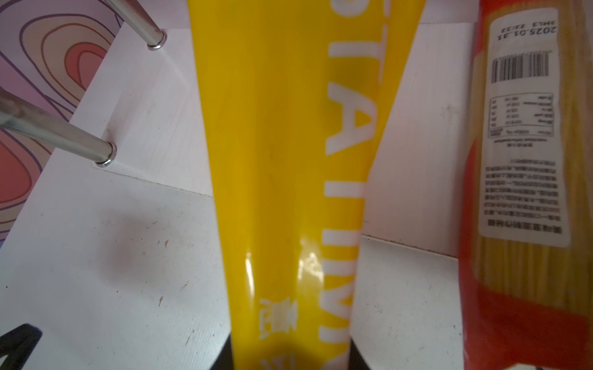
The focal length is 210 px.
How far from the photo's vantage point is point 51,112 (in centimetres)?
41.1

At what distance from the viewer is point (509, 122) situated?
0.137 metres

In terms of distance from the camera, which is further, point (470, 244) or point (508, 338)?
point (470, 244)

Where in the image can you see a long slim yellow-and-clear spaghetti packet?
(282, 160)

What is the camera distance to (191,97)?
0.243m

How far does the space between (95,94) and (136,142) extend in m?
0.260

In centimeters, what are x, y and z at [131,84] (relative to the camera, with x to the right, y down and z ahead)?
(-20.2, -12.4, 27.4)

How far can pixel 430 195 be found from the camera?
0.521 feet

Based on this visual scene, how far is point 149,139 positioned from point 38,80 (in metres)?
0.358

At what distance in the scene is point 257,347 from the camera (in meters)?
0.060

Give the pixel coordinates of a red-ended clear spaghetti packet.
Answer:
(519, 160)

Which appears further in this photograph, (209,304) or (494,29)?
(209,304)

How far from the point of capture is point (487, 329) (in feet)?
0.379

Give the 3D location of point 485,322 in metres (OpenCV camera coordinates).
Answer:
(0.113, 0.073, 0.117)

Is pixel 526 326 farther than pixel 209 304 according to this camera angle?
No

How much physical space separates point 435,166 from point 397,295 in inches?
4.78

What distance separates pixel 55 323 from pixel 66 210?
15.2 cm

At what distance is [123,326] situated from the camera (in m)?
0.257

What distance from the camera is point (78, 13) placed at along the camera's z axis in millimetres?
415
